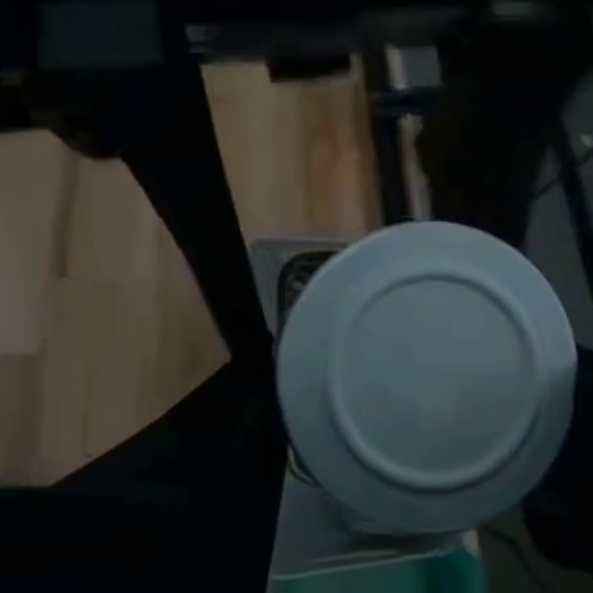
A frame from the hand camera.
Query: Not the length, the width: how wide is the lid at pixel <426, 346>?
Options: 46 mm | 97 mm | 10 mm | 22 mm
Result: 46 mm
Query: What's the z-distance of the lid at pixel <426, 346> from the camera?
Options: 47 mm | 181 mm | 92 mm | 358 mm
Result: 92 mm
